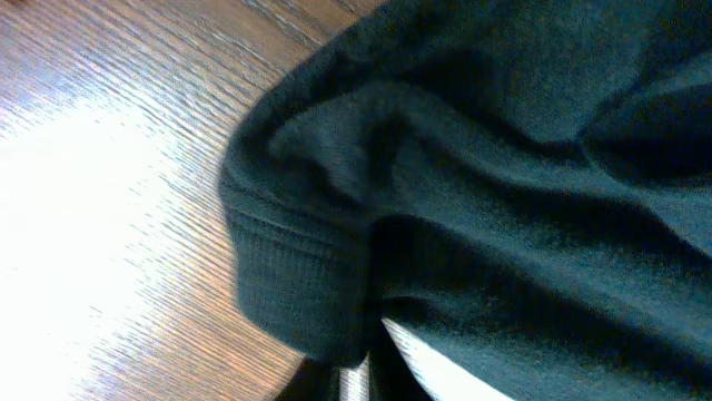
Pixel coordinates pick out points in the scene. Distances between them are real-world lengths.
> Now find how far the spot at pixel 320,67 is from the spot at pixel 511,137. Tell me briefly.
About 0.049m.
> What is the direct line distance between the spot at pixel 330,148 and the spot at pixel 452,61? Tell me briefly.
Around 0.035m.
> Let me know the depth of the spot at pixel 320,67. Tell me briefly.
Its depth is about 0.086m.
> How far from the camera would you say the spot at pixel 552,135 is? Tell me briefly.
Roughly 0.086m.
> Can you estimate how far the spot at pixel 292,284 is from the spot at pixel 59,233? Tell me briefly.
Looks like 0.083m.
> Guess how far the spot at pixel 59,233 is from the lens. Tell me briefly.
I'd estimate 0.116m.
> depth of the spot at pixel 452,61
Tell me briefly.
The depth is 0.084m.
